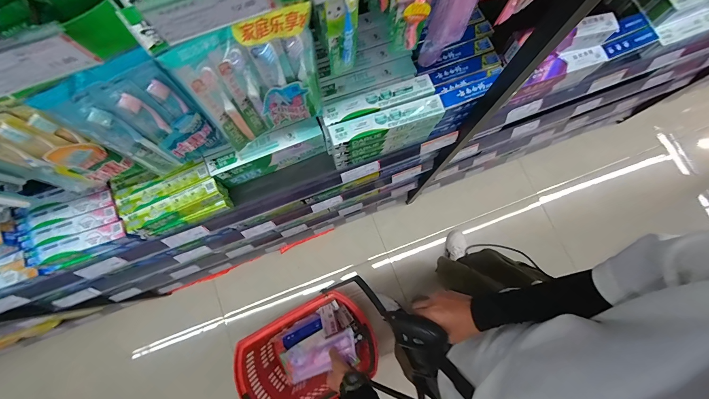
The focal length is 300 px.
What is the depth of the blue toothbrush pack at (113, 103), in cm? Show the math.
Edge pixels: (27, 100), (222, 141)
True size ≈ 27.5 cm
Size in the image = sqrt((222 - 27)^2 + (141 - 100)^2) = 199 px
Distance from the camera = focal length * true size / size in the image = 300 * 27.5 / 199 = 41.5 cm
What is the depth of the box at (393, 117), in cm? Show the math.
Edge pixels: (331, 143), (445, 109)
True size ≈ 22.7 cm
Size in the image = sqrt((445 - 331)^2 + (143 - 109)^2) = 119 px
Distance from the camera = focal length * true size / size in the image = 300 * 22.7 / 119 = 57.2 cm
